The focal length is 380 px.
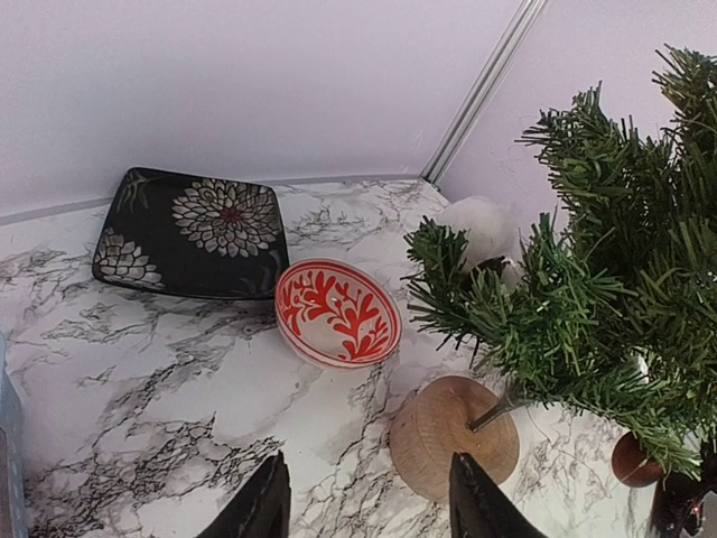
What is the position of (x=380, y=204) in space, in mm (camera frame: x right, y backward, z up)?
(24, -615, 118)

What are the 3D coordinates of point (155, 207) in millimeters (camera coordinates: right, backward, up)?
(-237, -376, 77)

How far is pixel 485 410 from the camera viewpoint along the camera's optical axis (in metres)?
0.315

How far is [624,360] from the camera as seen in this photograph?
0.589 ft

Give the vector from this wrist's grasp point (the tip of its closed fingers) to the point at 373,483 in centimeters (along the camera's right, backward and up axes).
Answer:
(0.5, -18.1, -11.4)

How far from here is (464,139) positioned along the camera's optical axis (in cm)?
77.8

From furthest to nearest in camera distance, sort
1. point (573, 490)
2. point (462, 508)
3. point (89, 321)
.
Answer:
point (573, 490), point (89, 321), point (462, 508)

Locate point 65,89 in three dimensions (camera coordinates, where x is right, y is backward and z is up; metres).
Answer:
(-0.301, -0.263, 0.188)

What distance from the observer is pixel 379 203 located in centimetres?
61.3

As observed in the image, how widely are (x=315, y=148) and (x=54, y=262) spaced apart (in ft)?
1.354

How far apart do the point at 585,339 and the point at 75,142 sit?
1.604 feet

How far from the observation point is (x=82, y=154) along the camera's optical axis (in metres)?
0.326

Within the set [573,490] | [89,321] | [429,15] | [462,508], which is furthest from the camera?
[429,15]

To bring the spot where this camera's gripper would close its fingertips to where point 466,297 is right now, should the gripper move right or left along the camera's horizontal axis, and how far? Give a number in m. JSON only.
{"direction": "right", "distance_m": 0.050}

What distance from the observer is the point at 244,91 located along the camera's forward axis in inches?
16.45

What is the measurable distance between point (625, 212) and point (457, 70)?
23.81 inches

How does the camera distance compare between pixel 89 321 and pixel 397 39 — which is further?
pixel 397 39

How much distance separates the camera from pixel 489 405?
0.322 meters

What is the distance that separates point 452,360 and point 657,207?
304 mm

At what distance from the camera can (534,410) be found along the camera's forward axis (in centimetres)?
41.0

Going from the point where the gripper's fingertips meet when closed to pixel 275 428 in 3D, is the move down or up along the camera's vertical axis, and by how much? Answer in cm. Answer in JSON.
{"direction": "down", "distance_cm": 6.7}

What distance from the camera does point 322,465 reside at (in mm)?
270

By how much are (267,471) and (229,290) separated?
27.8cm

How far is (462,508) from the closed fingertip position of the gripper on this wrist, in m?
0.027

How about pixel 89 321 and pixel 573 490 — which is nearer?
pixel 89 321

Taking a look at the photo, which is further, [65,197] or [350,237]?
[350,237]

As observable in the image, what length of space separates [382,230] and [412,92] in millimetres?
270
